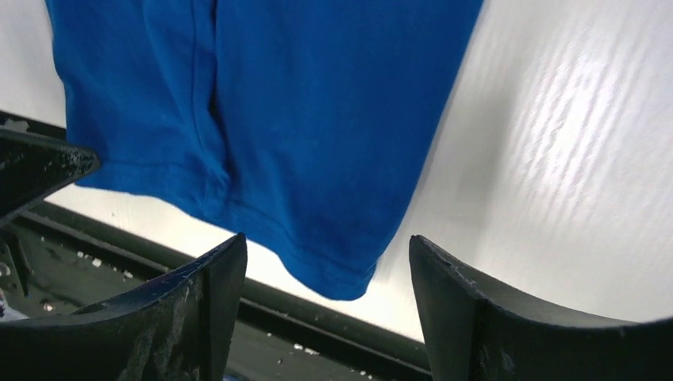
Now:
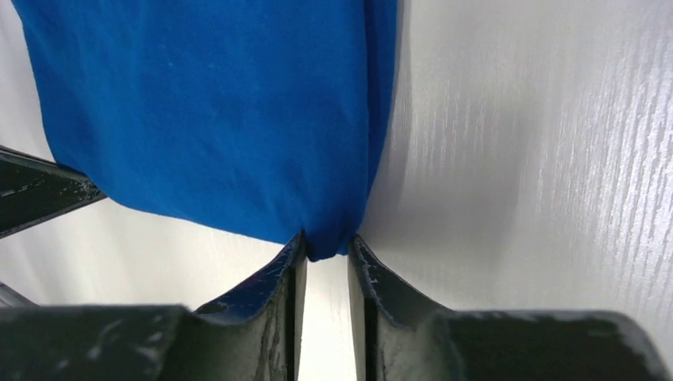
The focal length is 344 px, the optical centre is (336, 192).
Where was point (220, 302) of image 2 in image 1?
on the gripper
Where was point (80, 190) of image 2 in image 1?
moved
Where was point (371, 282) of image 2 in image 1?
on the gripper
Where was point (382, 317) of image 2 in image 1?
on the gripper
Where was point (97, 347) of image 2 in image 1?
on the gripper
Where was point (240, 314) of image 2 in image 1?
on the gripper
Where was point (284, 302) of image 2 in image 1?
on the gripper
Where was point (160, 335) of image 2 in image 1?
on the gripper
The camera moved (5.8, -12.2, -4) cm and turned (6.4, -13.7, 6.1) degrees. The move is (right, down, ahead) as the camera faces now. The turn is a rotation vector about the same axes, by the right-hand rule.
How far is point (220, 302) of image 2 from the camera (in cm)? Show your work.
In image 1: it moves with the camera, so can't triangulate
Depth by eye ~ 7.7 cm
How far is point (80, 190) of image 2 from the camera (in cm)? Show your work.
In image 1: it moved, so can't triangulate
Depth by eye ~ 23.1 cm
